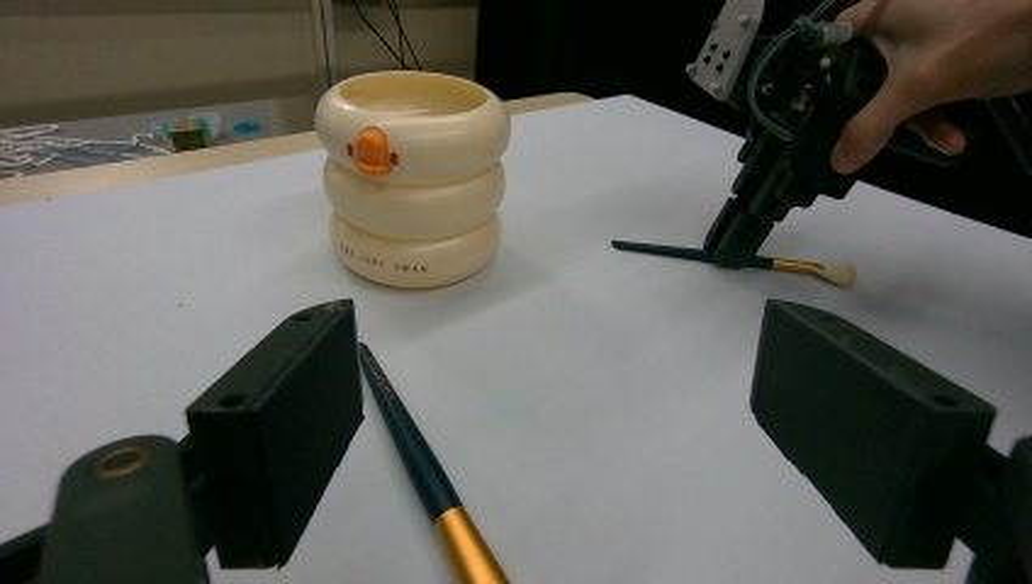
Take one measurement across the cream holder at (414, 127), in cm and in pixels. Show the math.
Actual size ≈ 9.9 cm
Edge pixels: (315, 127), (509, 127)
Size in pixels = 509 − 315 = 194 px
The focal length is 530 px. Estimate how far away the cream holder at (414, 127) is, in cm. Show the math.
Depth = focal length × actual size ÷ size in pixels = 530 × 9.9 ÷ 194 = 27.0 cm
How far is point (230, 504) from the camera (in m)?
0.07
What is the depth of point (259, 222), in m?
0.35
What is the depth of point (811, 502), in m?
0.21
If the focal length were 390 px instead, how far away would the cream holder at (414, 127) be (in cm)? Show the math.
Depth = focal length × actual size ÷ size in pixels = 390 × 9.9 ÷ 194 = 19.9 cm
